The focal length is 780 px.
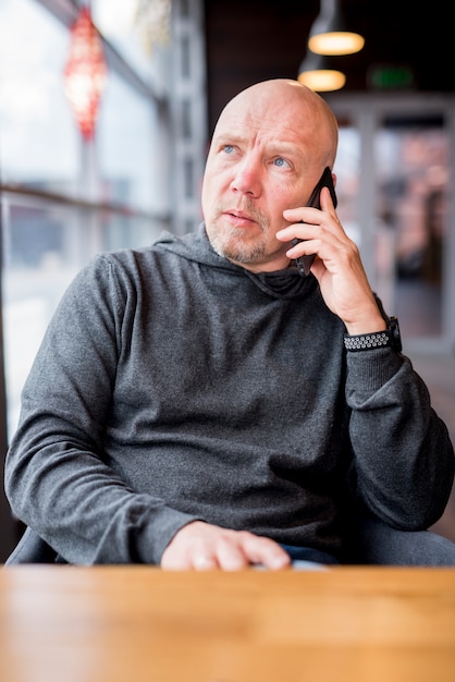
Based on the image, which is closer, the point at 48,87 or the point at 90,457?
the point at 90,457

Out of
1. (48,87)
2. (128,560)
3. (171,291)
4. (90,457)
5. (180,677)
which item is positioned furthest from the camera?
(48,87)

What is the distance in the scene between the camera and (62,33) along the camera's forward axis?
385 centimetres

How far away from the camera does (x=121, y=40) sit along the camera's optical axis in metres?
5.09

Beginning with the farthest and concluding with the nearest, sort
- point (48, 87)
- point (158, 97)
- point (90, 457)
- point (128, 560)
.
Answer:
1. point (158, 97)
2. point (48, 87)
3. point (90, 457)
4. point (128, 560)

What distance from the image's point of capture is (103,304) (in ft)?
4.78

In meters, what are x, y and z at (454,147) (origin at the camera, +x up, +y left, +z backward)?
(2.10, -2.46, -8.46)

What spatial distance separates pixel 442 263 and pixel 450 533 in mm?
5948

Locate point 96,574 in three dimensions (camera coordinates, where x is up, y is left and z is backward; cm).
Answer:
(-24, 13, -79)

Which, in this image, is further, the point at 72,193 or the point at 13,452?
the point at 72,193

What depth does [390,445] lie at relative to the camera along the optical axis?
144 centimetres

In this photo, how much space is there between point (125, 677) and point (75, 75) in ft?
9.52

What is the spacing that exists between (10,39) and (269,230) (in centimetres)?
213

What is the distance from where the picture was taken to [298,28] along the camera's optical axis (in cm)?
777

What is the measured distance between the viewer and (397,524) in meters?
1.51

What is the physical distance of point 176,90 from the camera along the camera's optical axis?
7074 mm

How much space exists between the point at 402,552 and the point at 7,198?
7.02 ft

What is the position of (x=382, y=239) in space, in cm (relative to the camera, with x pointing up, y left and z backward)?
(114, -173, -871)

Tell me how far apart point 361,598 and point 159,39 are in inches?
242

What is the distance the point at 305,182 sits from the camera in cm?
160

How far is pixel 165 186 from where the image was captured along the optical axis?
7176 millimetres

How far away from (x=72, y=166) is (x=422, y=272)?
544 centimetres

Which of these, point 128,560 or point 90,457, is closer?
point 128,560
